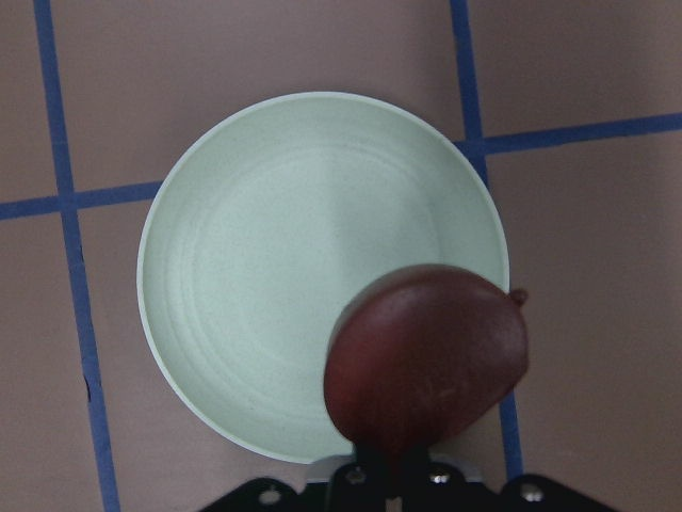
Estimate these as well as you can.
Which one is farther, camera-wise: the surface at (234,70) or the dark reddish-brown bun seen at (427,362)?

the surface at (234,70)

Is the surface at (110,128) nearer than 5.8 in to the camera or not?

no

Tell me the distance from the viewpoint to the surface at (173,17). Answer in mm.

284 mm

